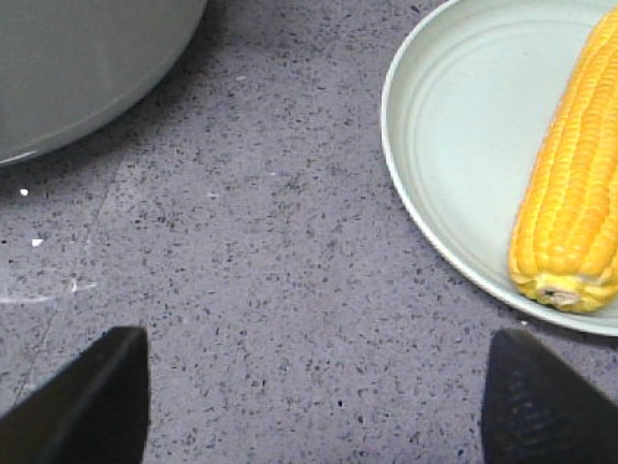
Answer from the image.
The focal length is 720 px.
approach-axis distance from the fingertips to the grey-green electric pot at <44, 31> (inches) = 6.8
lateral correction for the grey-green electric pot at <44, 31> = left
